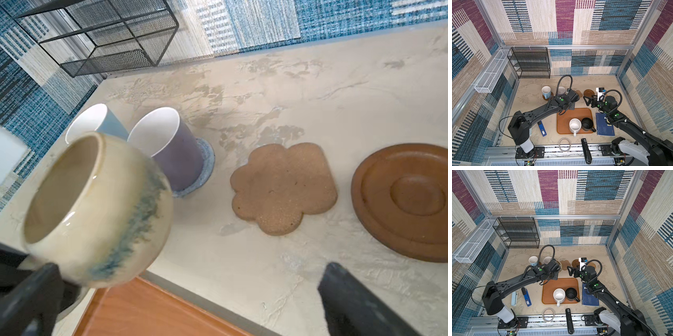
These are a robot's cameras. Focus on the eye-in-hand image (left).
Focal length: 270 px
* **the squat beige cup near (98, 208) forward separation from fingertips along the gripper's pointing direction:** 6.4 centimeters
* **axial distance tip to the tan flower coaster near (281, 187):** 19.7 centimeters
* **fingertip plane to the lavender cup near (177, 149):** 23.8 centimeters
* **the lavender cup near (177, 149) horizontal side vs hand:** left
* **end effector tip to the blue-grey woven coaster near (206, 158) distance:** 32.3 centimeters
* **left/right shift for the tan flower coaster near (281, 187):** 11.3 centimeters to the right
